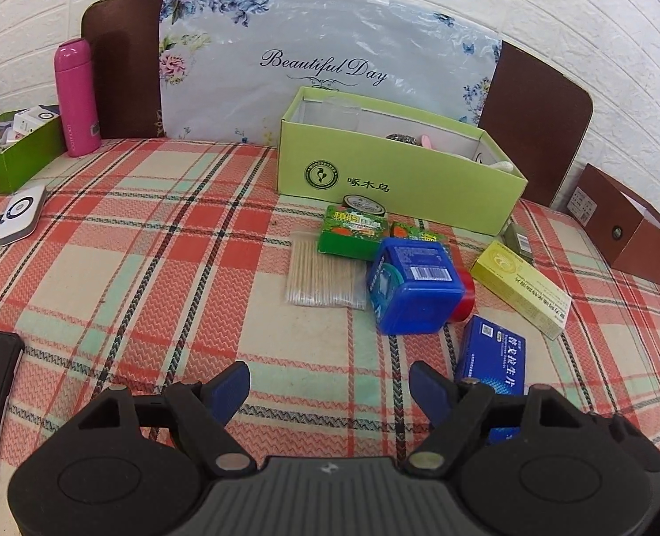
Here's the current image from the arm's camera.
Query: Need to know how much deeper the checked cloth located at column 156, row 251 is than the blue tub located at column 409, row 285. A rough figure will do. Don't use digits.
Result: Five centimetres.
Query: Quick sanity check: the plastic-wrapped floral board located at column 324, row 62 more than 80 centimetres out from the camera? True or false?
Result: False.
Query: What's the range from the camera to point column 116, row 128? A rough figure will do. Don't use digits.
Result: Forty-three centimetres.
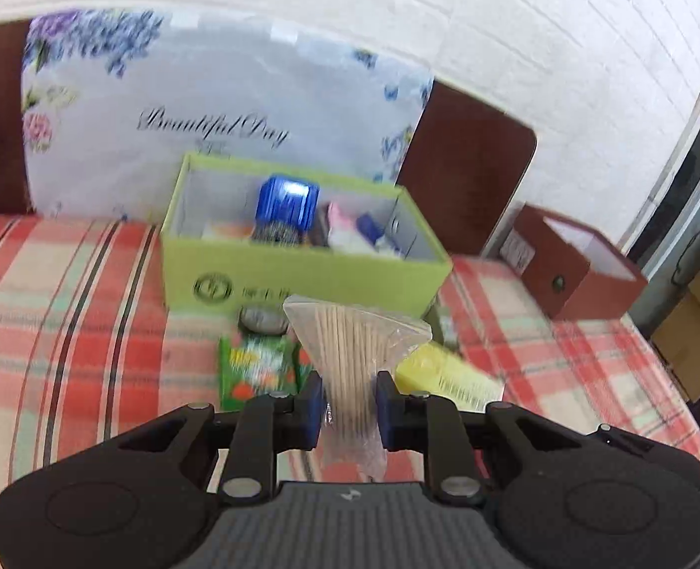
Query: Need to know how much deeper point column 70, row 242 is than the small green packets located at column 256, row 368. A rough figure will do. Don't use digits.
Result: Five centimetres.
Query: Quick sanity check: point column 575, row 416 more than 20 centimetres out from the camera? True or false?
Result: True.
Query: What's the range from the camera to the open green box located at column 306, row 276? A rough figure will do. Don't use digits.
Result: Thirty-three centimetres.
